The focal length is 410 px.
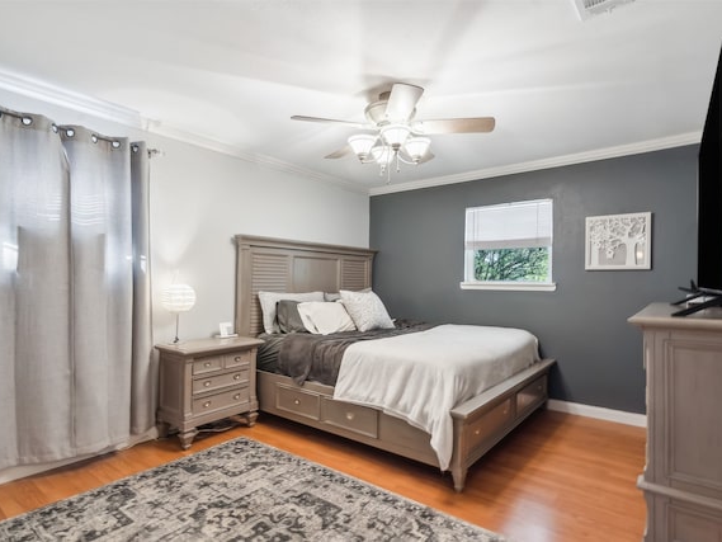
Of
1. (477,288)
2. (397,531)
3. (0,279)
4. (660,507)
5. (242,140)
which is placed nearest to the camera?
(660,507)

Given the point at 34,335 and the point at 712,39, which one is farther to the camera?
the point at 34,335

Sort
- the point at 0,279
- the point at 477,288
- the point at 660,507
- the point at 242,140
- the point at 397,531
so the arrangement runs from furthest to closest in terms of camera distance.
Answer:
the point at 477,288 > the point at 242,140 > the point at 0,279 > the point at 397,531 > the point at 660,507

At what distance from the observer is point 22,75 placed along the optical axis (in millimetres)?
2495

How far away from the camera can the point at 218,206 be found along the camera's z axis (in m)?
3.68

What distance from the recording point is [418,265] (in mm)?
4925

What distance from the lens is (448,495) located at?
2333mm

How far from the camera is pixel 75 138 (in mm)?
2659

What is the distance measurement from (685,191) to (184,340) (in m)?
4.30

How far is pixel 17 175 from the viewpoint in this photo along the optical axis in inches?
95.3

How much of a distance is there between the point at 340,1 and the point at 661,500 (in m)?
2.27

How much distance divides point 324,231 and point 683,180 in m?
3.38

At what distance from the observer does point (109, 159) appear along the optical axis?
284 cm

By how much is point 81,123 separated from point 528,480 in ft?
12.4

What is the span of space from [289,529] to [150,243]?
7.52ft

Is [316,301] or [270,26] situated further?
[316,301]

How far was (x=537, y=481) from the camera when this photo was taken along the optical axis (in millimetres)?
2500

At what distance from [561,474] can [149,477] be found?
8.39 ft

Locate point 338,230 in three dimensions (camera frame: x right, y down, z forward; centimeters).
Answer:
(-27, -49, 494)

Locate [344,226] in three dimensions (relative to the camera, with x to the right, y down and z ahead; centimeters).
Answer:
(-20, -54, 502)

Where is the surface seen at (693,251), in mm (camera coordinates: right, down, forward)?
(2689, -154, 3318)

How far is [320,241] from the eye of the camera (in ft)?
15.4

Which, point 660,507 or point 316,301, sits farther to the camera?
point 316,301
